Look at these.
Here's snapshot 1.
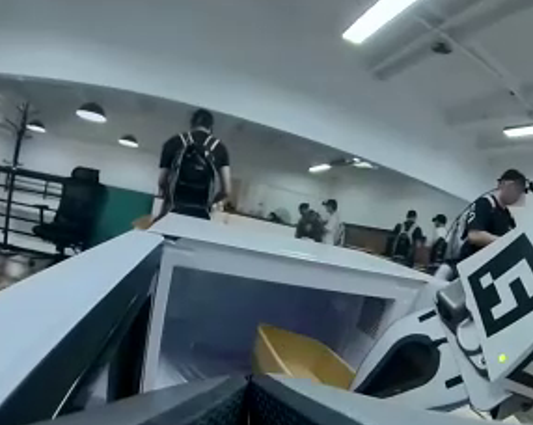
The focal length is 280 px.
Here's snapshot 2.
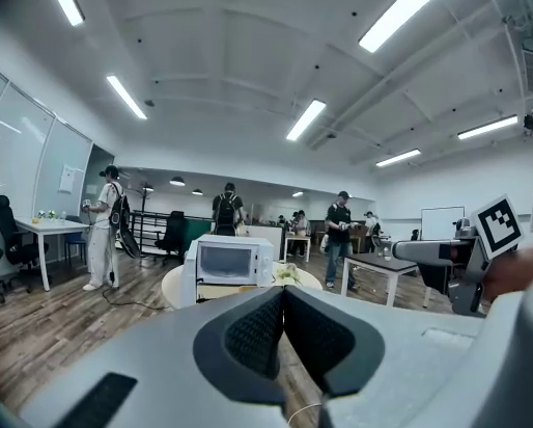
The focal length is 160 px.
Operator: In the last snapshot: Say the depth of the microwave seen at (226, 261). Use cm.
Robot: 104 centimetres or so.
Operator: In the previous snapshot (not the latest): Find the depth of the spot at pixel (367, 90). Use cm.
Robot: Its depth is about 379 centimetres.
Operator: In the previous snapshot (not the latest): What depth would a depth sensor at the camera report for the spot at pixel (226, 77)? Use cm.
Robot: I'd say 322 centimetres.
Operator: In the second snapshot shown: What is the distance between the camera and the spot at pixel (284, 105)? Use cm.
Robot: About 304 centimetres.
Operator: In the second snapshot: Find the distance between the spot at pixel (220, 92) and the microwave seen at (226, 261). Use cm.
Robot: The distance is about 354 centimetres.
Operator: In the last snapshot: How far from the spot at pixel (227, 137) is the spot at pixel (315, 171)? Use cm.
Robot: Looks like 264 centimetres.
